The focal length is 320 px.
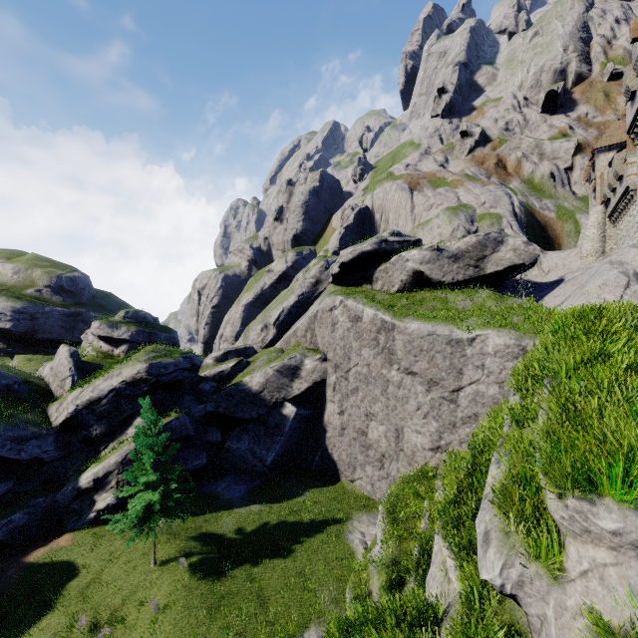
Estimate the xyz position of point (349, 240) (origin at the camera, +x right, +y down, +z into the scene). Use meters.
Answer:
(5.21, -13.41, 54.66)

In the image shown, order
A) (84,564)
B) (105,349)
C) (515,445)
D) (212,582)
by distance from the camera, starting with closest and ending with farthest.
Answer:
(515,445), (212,582), (84,564), (105,349)

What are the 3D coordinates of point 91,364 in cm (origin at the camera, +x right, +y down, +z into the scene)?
(-2277, 453, 3189)

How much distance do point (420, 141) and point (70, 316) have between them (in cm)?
7775

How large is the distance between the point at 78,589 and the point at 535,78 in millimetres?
103561

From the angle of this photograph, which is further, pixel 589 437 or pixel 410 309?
pixel 410 309

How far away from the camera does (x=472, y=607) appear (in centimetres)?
718

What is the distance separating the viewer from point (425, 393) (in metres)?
22.2

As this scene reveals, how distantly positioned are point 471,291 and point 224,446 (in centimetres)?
2772

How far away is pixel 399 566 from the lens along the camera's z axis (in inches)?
587

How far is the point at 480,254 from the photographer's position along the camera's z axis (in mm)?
30172

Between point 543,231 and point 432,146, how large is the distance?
3652 cm

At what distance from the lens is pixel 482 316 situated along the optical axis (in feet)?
68.9

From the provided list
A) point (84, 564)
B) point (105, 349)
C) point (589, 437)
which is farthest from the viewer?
point (105, 349)

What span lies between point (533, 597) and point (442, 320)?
17619 millimetres

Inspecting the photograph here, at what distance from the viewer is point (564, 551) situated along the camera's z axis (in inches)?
230

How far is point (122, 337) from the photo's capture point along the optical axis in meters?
34.1

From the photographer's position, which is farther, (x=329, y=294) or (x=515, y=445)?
(x=329, y=294)

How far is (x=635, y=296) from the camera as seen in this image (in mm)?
20188

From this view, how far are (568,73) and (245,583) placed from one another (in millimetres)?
99562

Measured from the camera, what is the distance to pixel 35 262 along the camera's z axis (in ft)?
169

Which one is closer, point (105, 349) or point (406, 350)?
point (406, 350)

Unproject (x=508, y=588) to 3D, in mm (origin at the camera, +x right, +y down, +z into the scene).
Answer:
(3763, 5343, 6320)
